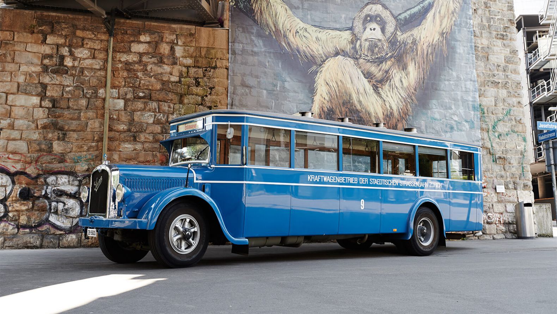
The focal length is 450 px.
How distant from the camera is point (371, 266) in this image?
7.35 meters

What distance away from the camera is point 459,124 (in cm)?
1530

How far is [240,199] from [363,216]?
285 cm

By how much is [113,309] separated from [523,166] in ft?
51.6

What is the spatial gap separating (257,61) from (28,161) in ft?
21.2

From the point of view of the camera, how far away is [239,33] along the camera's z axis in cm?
1267

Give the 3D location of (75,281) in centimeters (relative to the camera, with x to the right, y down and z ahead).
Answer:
(-250, 152, 548)

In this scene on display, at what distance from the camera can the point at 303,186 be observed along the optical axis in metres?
8.04

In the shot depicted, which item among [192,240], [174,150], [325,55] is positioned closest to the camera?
[192,240]

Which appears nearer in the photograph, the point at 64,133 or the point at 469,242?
the point at 64,133

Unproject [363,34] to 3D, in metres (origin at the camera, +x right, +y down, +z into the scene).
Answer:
(2.74, -3.93, 14.34)

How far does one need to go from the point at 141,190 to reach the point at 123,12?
6728 mm

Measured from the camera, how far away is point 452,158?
10.5 m

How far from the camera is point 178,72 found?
39.4 ft

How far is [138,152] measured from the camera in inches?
449

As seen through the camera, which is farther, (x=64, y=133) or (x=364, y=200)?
(x=64, y=133)

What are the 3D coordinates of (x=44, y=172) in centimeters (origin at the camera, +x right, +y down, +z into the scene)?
(-566, 38, 1077)

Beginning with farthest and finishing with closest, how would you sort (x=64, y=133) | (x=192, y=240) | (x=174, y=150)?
(x=64, y=133), (x=174, y=150), (x=192, y=240)

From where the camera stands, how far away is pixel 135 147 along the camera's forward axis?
11414 mm

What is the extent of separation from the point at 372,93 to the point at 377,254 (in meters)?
6.08

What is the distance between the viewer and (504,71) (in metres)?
16.2

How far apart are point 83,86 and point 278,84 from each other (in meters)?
5.24

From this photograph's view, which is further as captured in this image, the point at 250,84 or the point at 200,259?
the point at 250,84
